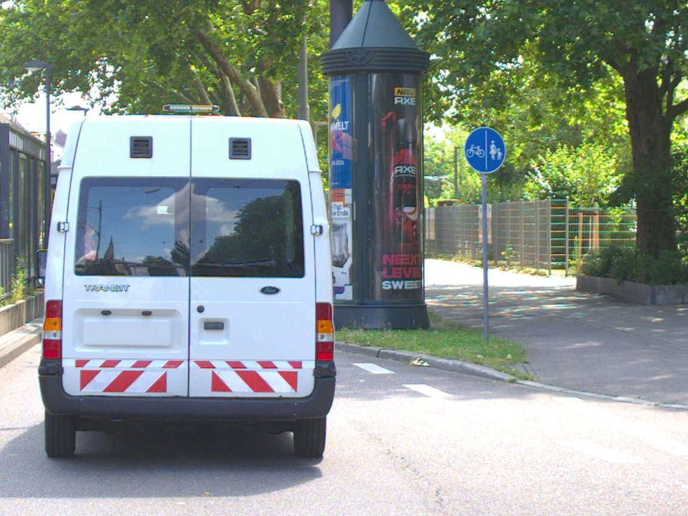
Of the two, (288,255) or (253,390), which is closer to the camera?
(253,390)

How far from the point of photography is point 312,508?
38.1 ft

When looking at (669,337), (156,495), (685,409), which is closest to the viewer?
(156,495)

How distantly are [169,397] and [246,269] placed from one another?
2799 mm

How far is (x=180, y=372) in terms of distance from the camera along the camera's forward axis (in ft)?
41.3

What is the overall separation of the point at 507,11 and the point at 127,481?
2255 centimetres

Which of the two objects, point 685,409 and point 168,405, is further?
point 685,409

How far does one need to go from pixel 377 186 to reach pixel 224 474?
1799cm

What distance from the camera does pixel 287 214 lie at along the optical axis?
1531 cm

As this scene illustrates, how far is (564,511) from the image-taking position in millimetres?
11653

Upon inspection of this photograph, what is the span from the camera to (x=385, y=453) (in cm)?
1483

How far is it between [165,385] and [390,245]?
1861 centimetres

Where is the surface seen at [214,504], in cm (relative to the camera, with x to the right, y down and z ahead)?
(-76, 143, 1185)

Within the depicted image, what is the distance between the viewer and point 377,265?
1224 inches

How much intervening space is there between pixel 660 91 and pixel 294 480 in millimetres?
28017

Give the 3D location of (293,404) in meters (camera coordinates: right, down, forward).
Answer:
(-0.32, 0.91, 12.64)

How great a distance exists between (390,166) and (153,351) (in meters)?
18.5

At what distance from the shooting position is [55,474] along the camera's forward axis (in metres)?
12.8

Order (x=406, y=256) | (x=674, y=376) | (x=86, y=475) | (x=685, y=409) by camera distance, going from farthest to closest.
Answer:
(x=406, y=256)
(x=674, y=376)
(x=685, y=409)
(x=86, y=475)

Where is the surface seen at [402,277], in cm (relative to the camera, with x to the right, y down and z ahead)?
(90, 30, 3108)

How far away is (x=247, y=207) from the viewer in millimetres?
15223

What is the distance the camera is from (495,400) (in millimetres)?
19901

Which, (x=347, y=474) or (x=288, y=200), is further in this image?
(x=288, y=200)
